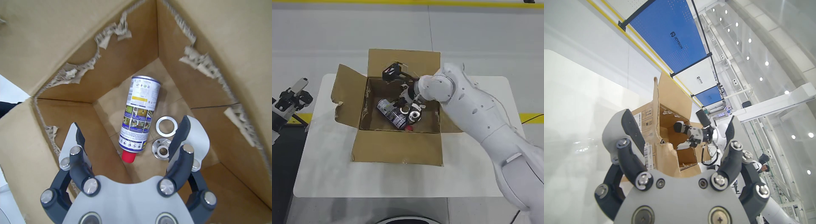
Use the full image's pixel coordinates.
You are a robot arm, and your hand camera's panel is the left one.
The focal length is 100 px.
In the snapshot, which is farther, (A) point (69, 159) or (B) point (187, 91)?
(B) point (187, 91)

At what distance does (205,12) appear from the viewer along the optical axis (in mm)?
84

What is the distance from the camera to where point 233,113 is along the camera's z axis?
9.9 centimetres

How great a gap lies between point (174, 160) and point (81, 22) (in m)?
0.173

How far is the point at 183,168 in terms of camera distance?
0.225 ft

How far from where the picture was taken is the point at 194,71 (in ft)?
0.434

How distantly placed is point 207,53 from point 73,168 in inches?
5.89

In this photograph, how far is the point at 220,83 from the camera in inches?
3.90

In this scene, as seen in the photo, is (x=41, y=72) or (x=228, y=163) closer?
(x=41, y=72)

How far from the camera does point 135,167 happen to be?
0.929ft

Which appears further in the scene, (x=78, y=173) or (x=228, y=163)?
(x=228, y=163)

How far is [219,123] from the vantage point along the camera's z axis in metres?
0.144

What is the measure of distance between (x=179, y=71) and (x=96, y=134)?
236 millimetres

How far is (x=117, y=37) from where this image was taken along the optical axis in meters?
0.140

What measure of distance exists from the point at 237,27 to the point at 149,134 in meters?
0.240

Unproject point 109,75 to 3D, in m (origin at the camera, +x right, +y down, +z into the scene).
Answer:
(-0.055, -0.072, 0.216)

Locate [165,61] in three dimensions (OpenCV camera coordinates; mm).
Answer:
(64, -104, 220)
